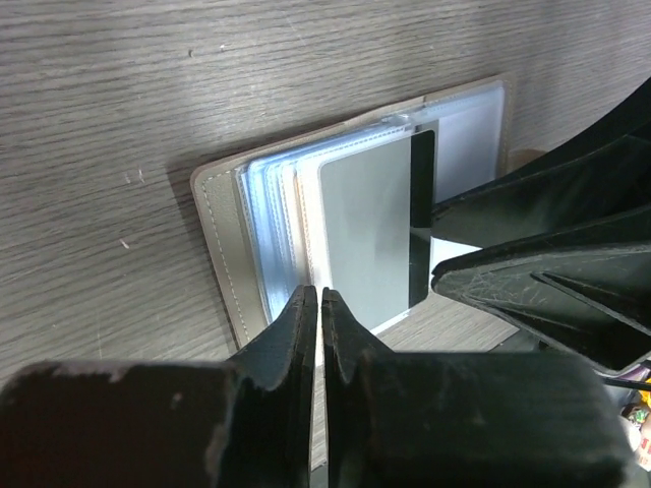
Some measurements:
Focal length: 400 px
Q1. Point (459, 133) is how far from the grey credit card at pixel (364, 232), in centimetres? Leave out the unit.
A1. 6.5

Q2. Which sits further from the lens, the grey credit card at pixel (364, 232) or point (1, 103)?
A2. grey credit card at pixel (364, 232)

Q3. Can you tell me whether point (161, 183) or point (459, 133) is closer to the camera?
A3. point (161, 183)

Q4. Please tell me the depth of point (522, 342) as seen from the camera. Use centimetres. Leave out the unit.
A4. 32.1

